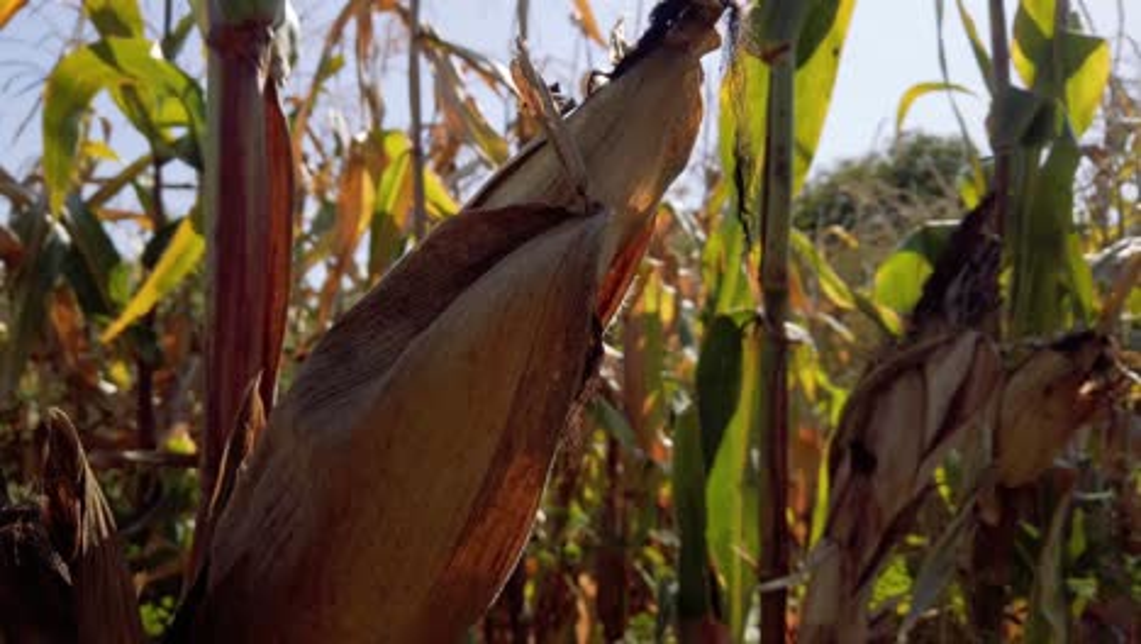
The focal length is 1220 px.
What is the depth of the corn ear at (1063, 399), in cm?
94.4
